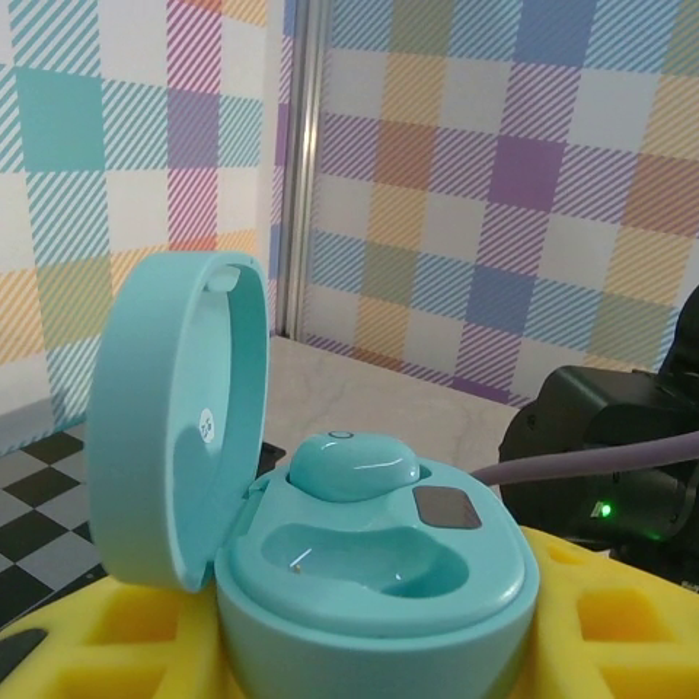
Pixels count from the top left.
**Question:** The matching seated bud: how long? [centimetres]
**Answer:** 2 cm

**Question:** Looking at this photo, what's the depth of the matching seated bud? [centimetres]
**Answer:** 9 cm

